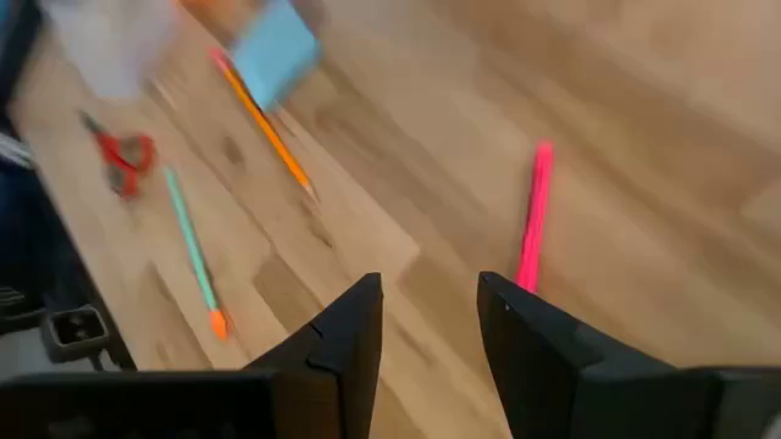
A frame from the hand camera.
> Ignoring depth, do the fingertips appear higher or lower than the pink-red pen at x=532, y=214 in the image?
In the image, the fingertips appear lower than the pink-red pen at x=532, y=214.
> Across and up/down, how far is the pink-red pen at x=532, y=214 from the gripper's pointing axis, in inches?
Move 2.9 in right and 1.0 in down.
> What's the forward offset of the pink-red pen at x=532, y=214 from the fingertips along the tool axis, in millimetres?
Still 133 mm.
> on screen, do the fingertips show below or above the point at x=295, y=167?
The fingertips appear below the point at x=295, y=167 in the camera image.
